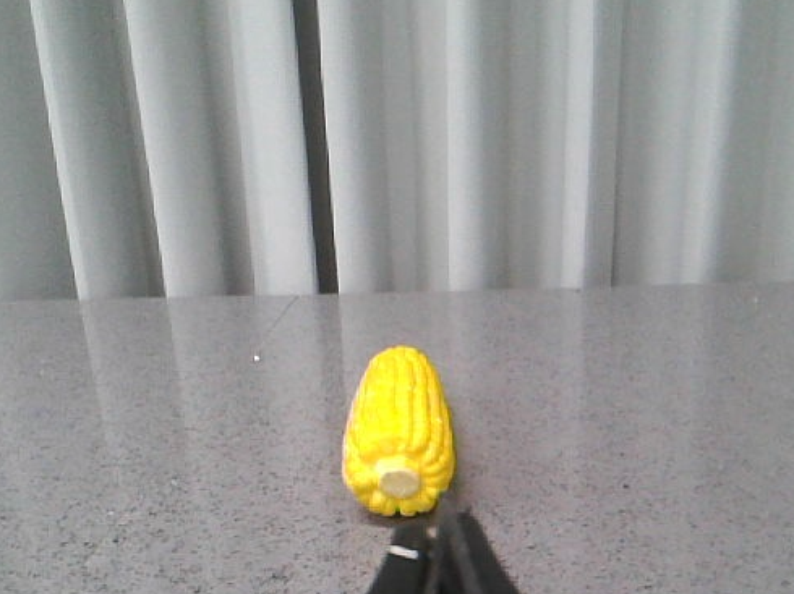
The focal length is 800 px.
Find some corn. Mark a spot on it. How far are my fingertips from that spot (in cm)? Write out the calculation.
Where the fingertips would meet: at (446, 582), depth ~ 11.7 cm
Corn: at (401, 458), depth ~ 34.2 cm
Ahead = object depth - fingertip depth = 34.2 - 11.7 = 22.5 cm
Right of the fingertips ~ -1.4 cm
Down from the fingertips ~ 0.9 cm
Total distance = sqrt(ahead**2 + right**2 + down**2) = sqrt(22.5**2 + (-1.4)**2 + 0.9**2) = 22.6 cm
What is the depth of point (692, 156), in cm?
73.0
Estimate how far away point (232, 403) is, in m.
0.503
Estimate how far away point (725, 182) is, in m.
0.732
